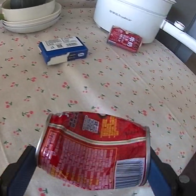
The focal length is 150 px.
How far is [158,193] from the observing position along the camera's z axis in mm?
72

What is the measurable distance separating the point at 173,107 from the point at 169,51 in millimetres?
283

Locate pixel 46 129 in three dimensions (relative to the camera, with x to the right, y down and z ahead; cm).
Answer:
(-3.5, 2.2, 10.1)

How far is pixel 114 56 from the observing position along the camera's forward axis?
36.5cm

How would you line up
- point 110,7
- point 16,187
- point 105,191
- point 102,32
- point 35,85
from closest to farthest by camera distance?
point 16,187 < point 105,191 < point 35,85 < point 110,7 < point 102,32

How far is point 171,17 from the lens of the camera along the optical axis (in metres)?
0.539

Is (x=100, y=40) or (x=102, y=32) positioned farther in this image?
(x=102, y=32)

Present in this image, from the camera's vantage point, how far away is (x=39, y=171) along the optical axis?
0.177 meters

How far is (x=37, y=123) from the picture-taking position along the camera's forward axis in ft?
0.718

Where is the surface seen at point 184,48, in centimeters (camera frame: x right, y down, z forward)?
(36.3, -21.0, 54.8)

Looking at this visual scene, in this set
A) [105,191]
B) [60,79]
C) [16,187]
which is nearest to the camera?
[16,187]

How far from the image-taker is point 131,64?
36.2 cm

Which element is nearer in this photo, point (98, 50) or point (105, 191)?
point (105, 191)

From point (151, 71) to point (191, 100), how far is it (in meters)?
0.129

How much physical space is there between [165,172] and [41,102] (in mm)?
218

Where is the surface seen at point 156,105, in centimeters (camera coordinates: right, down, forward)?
(11.6, 1.3, 29.4)

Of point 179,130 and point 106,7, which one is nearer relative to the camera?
point 179,130

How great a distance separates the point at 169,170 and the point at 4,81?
0.283m

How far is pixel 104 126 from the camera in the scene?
11.8 centimetres

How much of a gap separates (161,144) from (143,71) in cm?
18.5

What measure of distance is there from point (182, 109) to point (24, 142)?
31.8 cm

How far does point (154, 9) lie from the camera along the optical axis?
343 millimetres

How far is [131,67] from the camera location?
0.356 m
